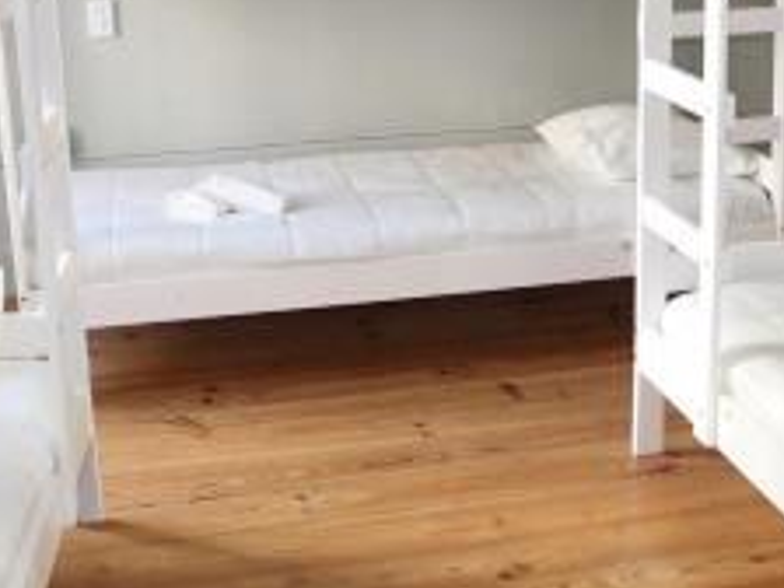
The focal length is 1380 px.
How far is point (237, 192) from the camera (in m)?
3.387
